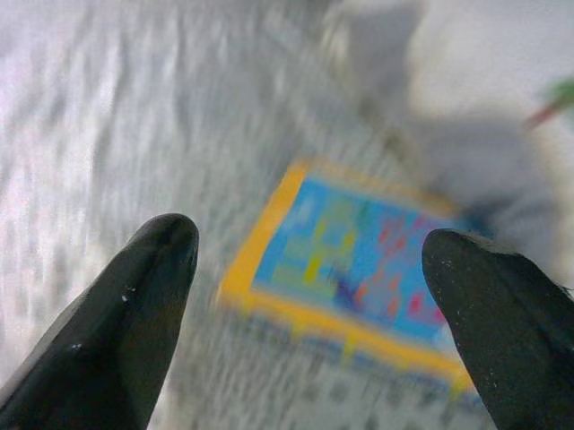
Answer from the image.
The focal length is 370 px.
Q: distance between the surface at [160, 139] and the book near [359, 259]? A rough figure will do. Reply in plain English.
Answer:
Best guess: 8in.
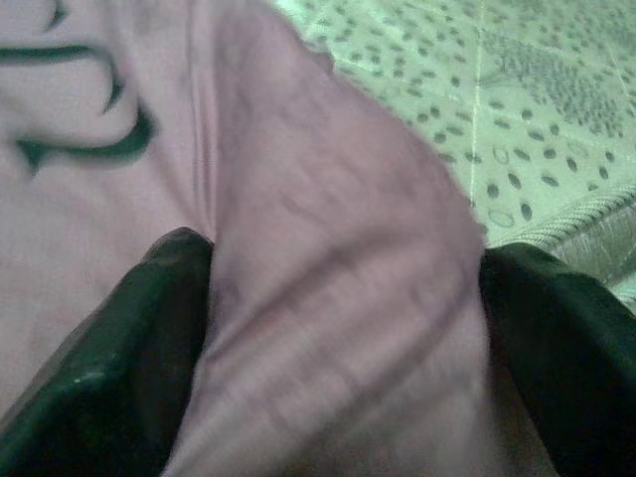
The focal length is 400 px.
Q: distance between the blanket near [339, 248] and the surface at [229, 79]? A rough figure will do. Reply in plain English.
Answer:
Best guess: 3in.
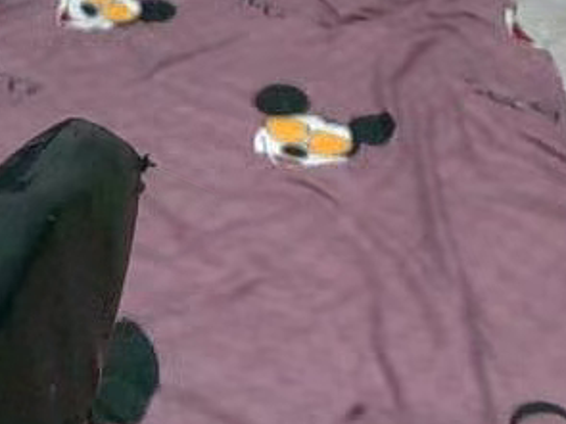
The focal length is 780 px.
Q: distance between the blanket near [300, 256] and the surface at [87, 137]? A rough figure will do. Reply in plain English.
Answer:
Best guess: 20in.
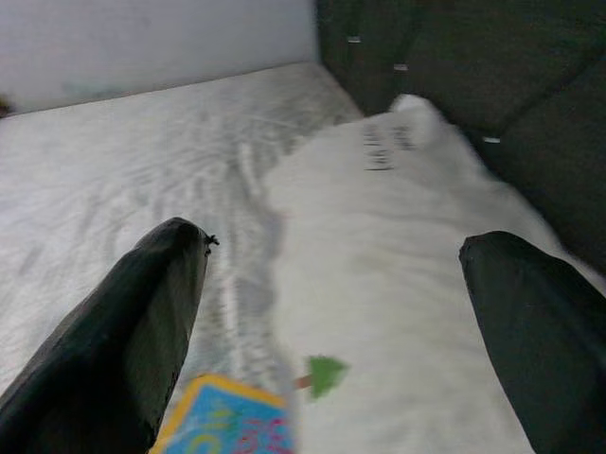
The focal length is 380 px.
Q: distance between the pillow near [398, 246] and the surface at [435, 427]? A rough figure will do. Reply in plain English.
Answer:
Best guess: 6in.
